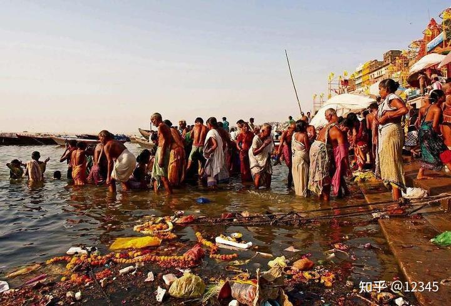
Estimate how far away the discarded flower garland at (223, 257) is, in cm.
362.9
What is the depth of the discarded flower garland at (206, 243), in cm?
405.7
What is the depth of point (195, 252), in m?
3.623
